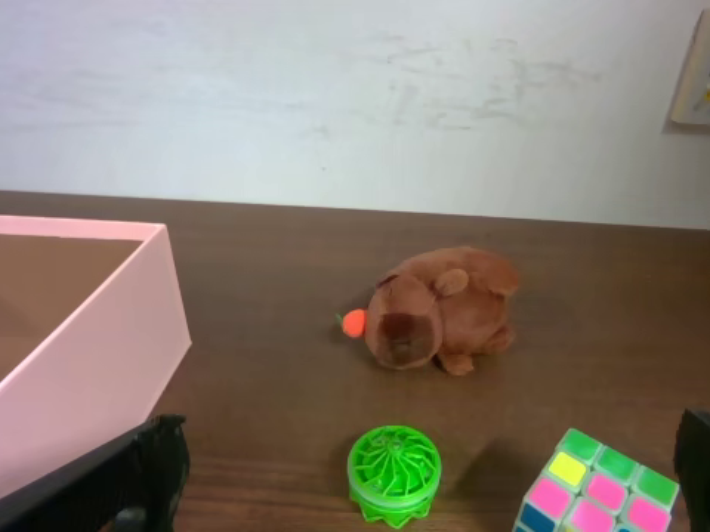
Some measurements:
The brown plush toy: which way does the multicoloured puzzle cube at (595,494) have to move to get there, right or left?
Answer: left
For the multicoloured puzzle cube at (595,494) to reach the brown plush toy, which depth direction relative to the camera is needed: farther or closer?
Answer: farther
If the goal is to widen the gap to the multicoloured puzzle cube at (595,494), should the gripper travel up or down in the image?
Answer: up
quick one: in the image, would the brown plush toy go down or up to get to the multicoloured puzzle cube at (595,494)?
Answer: down
